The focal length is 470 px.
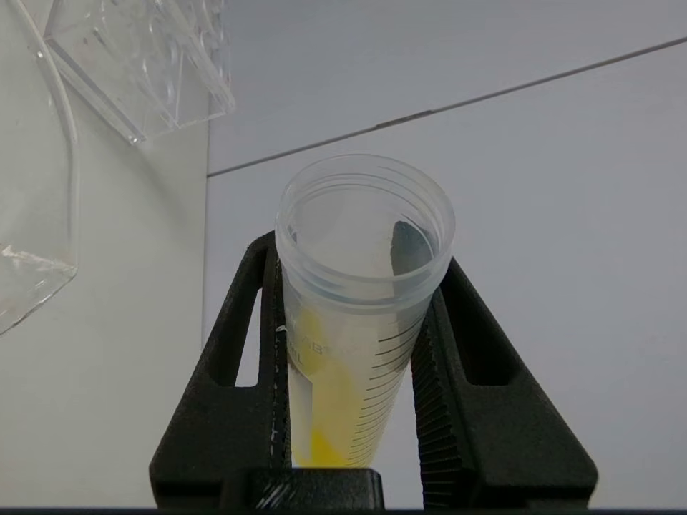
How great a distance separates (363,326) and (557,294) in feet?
0.755

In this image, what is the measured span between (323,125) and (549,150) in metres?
0.171

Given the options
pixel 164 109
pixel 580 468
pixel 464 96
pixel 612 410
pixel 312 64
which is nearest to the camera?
pixel 580 468

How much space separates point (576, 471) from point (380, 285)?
41 mm

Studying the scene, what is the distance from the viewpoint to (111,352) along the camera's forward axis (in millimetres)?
236

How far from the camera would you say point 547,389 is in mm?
268

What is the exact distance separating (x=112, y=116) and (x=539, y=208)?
27.8cm

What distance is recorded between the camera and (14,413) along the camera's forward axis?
0.173m

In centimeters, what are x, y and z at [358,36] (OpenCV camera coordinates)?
(1.2, -19.6, 41.7)

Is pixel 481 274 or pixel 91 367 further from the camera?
pixel 481 274

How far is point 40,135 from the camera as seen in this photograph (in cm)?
22.0

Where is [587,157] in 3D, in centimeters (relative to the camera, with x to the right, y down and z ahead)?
(15.9, -6.6, 31.7)

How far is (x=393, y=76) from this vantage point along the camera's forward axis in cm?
38.8

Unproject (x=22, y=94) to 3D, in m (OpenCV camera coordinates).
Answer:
(-0.155, -0.079, 0.212)

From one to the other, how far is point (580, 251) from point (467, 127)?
0.120 m

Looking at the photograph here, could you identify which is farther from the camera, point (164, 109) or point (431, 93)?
point (431, 93)

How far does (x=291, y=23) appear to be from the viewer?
1.478 feet

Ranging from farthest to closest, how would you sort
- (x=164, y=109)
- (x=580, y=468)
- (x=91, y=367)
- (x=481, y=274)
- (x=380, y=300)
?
(x=164, y=109), (x=481, y=274), (x=91, y=367), (x=380, y=300), (x=580, y=468)

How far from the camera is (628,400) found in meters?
0.257

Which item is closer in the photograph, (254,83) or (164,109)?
(164,109)

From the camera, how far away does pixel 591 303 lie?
0.281 m

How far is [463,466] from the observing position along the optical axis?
0.069 m

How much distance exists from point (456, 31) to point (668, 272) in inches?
9.44
